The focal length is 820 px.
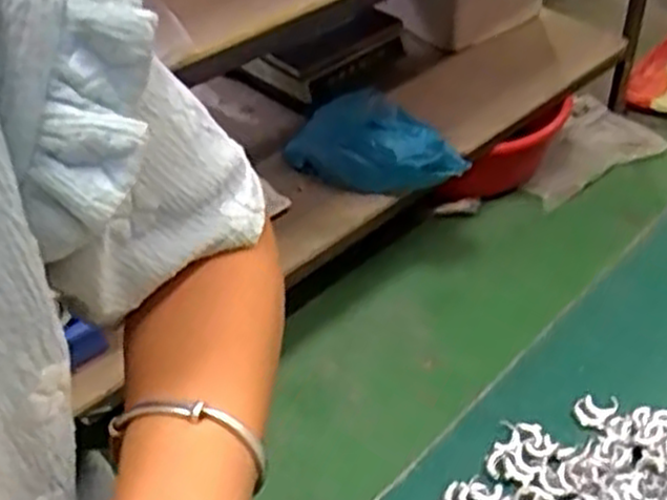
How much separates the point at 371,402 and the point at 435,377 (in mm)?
108

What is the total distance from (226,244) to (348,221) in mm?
978

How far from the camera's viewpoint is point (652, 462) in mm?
342

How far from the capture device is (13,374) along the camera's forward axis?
0.880 ft

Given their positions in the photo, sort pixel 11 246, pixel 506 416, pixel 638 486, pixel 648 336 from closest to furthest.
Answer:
pixel 11 246
pixel 638 486
pixel 506 416
pixel 648 336

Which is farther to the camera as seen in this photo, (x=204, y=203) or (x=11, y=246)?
(x=204, y=203)

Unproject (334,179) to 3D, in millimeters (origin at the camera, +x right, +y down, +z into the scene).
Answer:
(2, -113, 1302)

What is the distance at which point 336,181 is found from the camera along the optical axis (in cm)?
130.2

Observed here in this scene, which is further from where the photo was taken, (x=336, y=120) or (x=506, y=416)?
(x=336, y=120)

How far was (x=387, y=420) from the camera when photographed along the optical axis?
115.5cm

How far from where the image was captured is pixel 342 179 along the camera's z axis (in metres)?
1.292

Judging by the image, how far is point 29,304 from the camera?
26.2 cm

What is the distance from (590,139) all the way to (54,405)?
155.4 centimetres

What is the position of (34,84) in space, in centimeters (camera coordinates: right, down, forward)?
(-8.9, -4.9, 24.5)

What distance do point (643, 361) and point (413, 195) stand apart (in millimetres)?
896

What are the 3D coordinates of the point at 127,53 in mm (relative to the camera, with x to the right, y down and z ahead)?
(-63, -61, 253)

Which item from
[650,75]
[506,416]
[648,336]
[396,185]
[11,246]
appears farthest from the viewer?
[650,75]

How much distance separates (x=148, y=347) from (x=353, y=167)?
37.35 inches

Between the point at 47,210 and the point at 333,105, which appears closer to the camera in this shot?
the point at 47,210

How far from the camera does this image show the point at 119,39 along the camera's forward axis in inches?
9.85

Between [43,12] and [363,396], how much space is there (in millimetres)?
1028

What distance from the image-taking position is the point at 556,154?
1.661 meters

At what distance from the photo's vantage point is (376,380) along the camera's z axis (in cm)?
121.8
